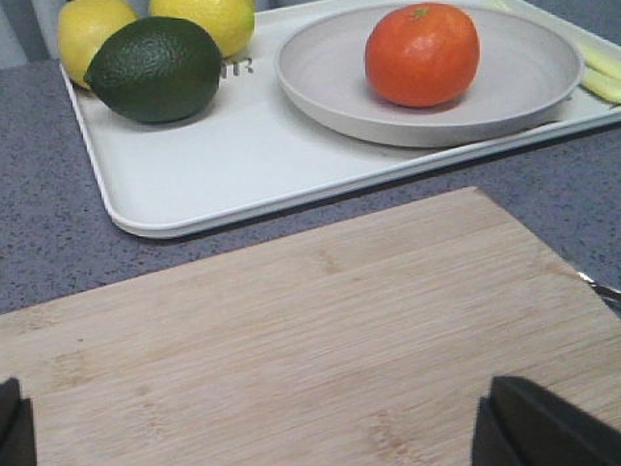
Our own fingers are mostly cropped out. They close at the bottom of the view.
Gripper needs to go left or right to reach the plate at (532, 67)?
Right.
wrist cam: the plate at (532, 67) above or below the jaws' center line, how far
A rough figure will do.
5 centimetres up.
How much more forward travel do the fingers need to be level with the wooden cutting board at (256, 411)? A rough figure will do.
11 centimetres.
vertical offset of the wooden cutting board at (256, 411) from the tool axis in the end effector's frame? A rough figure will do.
6 centimetres down.
